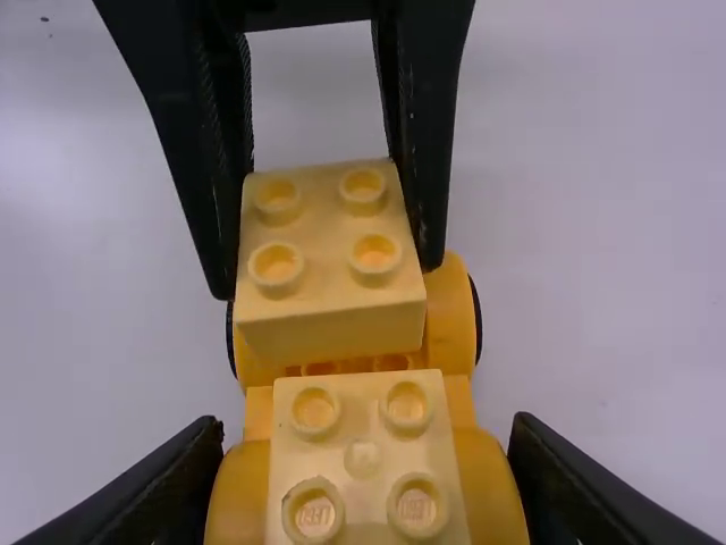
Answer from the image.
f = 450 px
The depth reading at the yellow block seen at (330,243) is 3.5 in.
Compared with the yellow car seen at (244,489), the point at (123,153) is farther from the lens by 4.7 in.
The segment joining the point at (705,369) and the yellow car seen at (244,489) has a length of 5.1 in.
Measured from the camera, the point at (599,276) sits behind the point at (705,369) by 0.8 in.
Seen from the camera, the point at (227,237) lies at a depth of 3.3 in.
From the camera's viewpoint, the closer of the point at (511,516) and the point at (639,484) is the point at (511,516).
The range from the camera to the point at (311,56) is 9.6 in.
